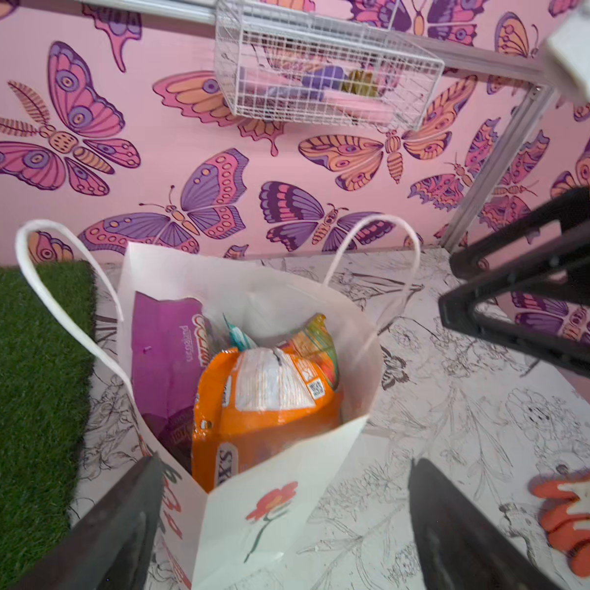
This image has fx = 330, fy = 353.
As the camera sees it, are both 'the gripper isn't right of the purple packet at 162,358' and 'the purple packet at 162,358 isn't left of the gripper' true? No
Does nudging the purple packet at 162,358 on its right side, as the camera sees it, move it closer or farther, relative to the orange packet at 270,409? Farther
